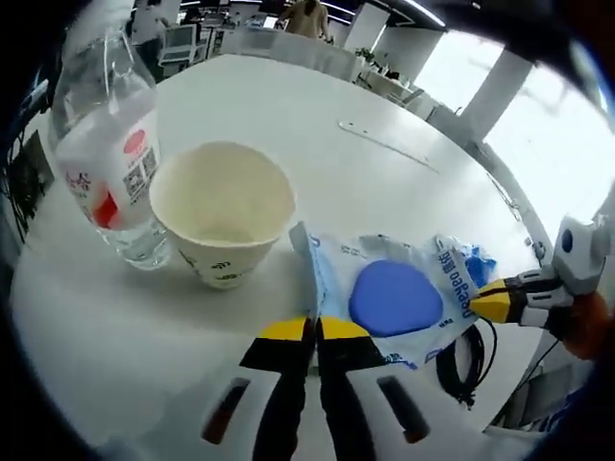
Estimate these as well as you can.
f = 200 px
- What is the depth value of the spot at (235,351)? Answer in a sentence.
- Measured from the camera, the spot at (235,351) is 11.2 centimeters away.
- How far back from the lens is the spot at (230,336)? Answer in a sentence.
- The spot at (230,336) lies at roughly 11.7 centimeters from the camera.
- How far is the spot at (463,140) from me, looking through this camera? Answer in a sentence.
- The depth of the spot at (463,140) is 157.6 centimeters.
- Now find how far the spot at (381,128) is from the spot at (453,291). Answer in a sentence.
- A straight line from the spot at (453,291) to the spot at (381,128) would be 43.3 centimeters long.
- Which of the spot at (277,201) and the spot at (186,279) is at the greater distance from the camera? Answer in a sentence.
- Of the pair the spot at (277,201) and the spot at (186,279), the one farther out is the spot at (186,279).
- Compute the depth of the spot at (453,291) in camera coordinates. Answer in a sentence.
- The spot at (453,291) lies at roughly 17.6 centimeters from the camera.
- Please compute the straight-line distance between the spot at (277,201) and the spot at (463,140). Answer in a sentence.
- distance from the spot at (277,201) to the spot at (463,140) is roughly 238.4 centimeters
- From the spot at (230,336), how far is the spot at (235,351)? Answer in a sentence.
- The distance from the spot at (230,336) to the spot at (235,351) is 1.1 centimeters.
